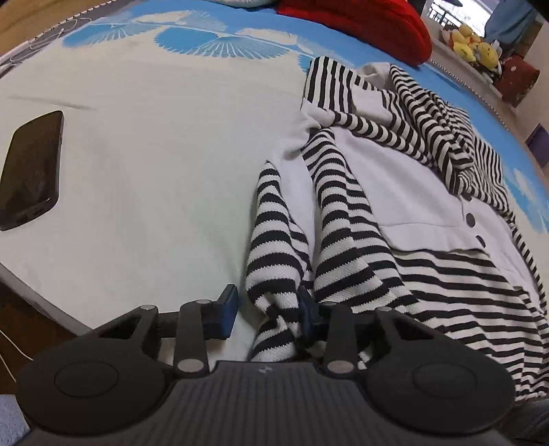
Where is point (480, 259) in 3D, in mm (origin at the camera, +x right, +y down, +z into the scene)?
(247, 35, 218)

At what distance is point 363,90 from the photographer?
34.3 centimetres

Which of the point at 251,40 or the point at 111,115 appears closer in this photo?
the point at 111,115

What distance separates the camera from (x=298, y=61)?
40.6 cm

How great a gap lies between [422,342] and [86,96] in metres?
0.407

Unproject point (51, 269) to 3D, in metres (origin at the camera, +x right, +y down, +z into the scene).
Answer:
(-0.169, 0.031, 0.143)

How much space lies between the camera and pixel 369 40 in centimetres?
66.5

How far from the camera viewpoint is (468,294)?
20.1 centimetres

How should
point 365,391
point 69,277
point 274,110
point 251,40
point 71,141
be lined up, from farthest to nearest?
1. point 251,40
2. point 274,110
3. point 71,141
4. point 69,277
5. point 365,391

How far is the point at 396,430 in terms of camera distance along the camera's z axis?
3.5 cm

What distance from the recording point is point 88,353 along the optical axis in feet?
0.176

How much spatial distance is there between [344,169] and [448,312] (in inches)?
6.72

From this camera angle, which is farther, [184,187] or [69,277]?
[184,187]

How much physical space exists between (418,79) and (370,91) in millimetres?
503

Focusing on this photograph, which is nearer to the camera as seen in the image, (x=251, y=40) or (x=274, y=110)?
(x=274, y=110)

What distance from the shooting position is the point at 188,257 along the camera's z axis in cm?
18.1

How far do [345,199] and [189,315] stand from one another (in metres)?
0.150

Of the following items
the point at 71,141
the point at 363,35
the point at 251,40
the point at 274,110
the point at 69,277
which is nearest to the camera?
the point at 69,277

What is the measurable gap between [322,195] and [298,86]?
0.238 m

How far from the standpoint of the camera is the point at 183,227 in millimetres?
191

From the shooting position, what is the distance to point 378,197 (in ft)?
0.744

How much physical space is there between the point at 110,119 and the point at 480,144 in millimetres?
637

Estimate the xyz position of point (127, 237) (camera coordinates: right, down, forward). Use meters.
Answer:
(-0.108, 0.006, 0.175)
